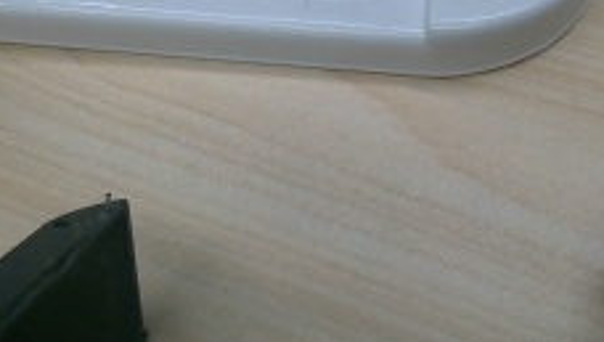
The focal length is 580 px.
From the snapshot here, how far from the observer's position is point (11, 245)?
0.361ft

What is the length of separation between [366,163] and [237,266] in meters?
0.032

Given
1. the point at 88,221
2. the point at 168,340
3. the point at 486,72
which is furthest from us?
the point at 486,72

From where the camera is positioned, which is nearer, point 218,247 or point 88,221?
point 88,221

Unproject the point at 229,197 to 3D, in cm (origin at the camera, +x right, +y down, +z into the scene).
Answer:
(-1.4, 0.5, 11.2)

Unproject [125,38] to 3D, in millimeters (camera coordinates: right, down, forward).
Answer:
(-37, -28, 127)

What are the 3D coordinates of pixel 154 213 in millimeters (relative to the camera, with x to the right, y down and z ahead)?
(-28, 8, 111)

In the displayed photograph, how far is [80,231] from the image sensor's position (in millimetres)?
74

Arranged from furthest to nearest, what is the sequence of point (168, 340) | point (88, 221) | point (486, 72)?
point (486, 72)
point (168, 340)
point (88, 221)

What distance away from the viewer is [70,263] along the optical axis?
0.226 ft

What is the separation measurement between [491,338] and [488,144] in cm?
3.9

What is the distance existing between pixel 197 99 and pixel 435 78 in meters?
0.051

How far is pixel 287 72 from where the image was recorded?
0.126m

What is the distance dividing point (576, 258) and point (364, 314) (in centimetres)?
4.0

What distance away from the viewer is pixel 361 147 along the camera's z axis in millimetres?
115

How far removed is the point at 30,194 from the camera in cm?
11.6

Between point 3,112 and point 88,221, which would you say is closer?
point 88,221

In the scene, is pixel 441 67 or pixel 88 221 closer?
pixel 88 221

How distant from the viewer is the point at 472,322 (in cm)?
9.7

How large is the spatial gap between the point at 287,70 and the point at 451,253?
53 millimetres

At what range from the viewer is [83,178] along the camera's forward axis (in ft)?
0.382

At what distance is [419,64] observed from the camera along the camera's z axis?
0.391ft
